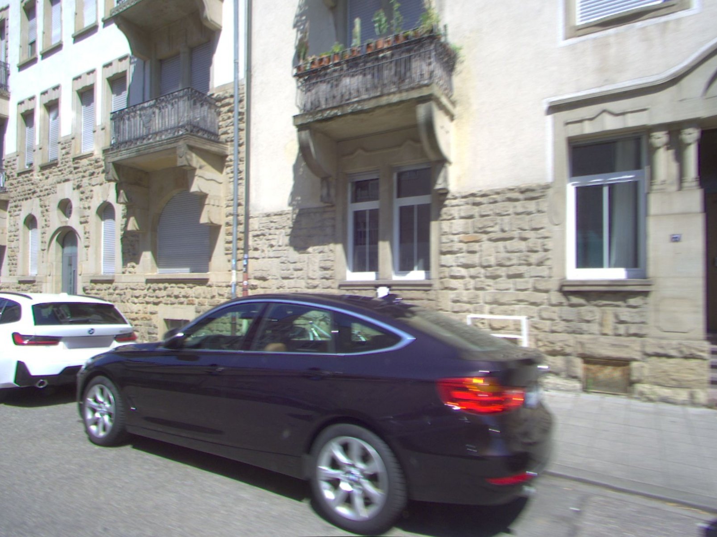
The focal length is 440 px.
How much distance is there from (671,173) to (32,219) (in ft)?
59.0

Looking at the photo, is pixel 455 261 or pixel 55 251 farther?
pixel 55 251

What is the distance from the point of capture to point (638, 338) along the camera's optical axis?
605 cm

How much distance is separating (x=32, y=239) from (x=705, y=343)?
727 inches

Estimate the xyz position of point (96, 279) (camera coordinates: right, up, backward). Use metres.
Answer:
(-7.56, -0.32, -12.53)

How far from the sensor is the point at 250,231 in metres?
9.68

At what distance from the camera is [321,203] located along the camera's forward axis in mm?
8793

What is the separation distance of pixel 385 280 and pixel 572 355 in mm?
3198

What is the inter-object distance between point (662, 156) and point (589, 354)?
2772 millimetres

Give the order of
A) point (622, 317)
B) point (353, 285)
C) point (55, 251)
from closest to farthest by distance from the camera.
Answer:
point (622, 317) < point (353, 285) < point (55, 251)

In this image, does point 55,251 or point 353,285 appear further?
point 55,251

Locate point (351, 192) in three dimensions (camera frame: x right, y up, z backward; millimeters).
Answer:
(-155, 1452, -8725)

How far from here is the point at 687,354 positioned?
5.74 meters

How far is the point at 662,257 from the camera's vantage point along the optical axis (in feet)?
19.6

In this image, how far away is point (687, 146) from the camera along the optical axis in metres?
5.97

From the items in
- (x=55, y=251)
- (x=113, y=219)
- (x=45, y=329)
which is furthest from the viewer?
(x=55, y=251)

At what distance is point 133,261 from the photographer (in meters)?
11.8

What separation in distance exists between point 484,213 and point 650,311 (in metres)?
2.64

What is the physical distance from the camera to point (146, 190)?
1142 centimetres

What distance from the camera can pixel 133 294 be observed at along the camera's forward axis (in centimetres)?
1170

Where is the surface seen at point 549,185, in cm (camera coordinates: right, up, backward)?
(286, 121, -668)

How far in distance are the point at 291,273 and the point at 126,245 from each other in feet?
18.9
